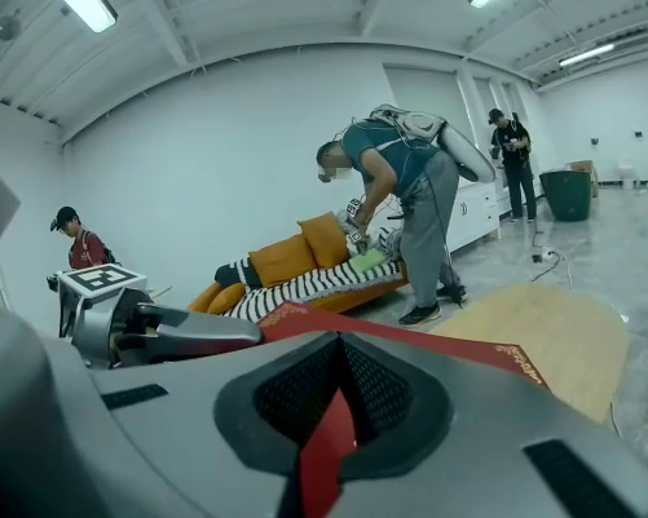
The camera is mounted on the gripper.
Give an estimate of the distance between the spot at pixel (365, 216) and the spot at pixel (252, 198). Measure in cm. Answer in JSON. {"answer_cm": 120}
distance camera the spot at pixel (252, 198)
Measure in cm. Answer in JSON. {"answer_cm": 174}
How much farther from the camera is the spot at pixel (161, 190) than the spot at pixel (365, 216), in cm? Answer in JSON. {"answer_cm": 55}
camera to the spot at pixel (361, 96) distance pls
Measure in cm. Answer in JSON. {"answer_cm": 166}
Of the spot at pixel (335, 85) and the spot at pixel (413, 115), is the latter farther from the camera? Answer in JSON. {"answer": false}
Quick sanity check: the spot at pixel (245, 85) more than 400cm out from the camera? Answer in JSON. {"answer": false}
